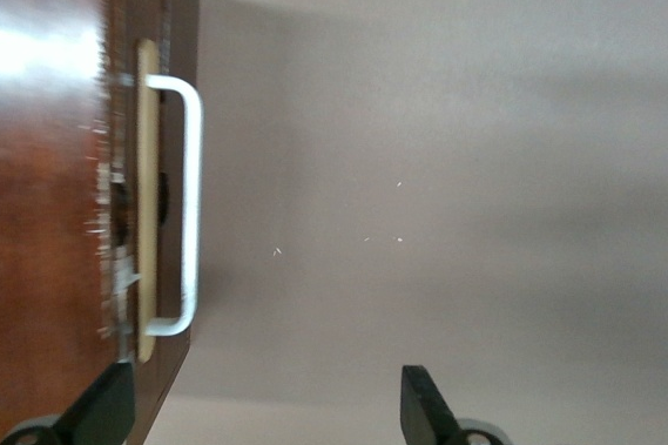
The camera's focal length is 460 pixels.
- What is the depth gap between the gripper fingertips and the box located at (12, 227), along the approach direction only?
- About 7.0 cm.
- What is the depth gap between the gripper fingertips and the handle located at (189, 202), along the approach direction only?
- About 12.2 cm.
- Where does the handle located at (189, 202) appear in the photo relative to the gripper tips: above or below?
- Above.
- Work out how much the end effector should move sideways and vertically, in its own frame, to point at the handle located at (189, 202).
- 5.5 cm left / 6.2 cm up.
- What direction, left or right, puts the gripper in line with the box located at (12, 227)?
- Left.
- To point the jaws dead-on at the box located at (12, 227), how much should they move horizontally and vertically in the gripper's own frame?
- 13.4 cm left / 5.2 cm up.
